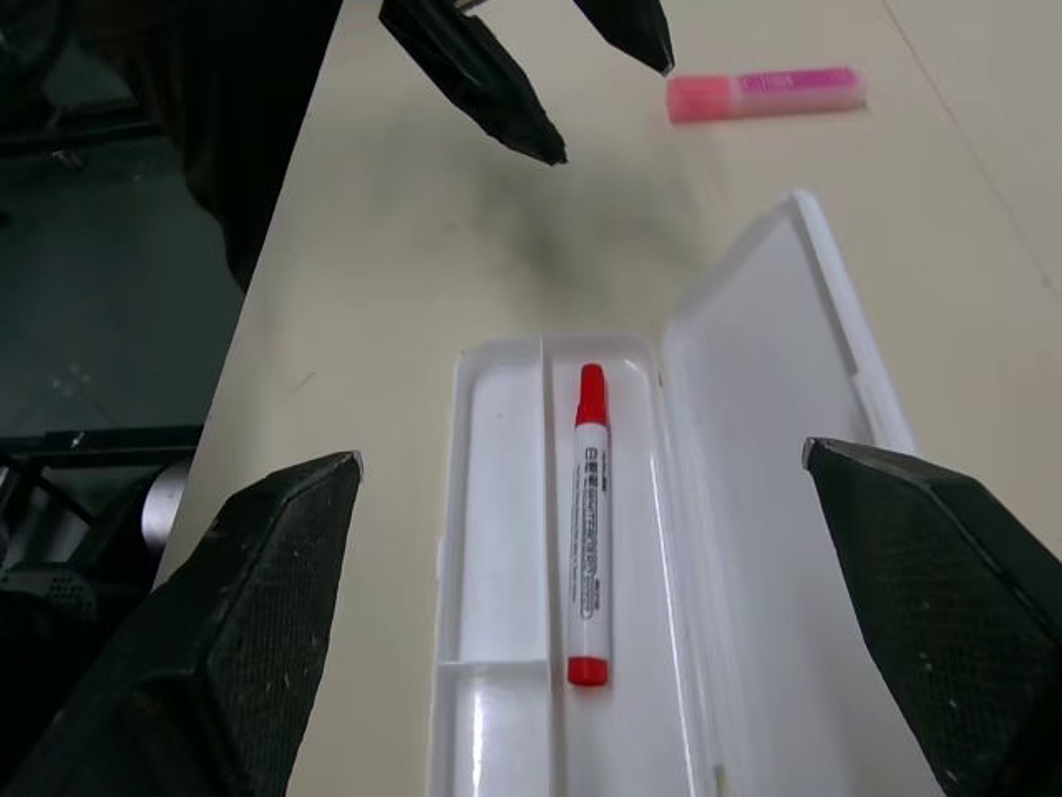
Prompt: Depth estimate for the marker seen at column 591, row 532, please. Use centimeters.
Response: In this image, the depth of the marker seen at column 591, row 532 is roughly 25.4 centimeters.

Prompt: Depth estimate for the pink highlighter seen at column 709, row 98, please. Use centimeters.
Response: In this image, the depth of the pink highlighter seen at column 709, row 98 is roughly 39.6 centimeters.

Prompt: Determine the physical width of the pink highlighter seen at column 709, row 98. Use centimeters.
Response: The true width of the pink highlighter seen at column 709, row 98 is 2.4 centimeters.

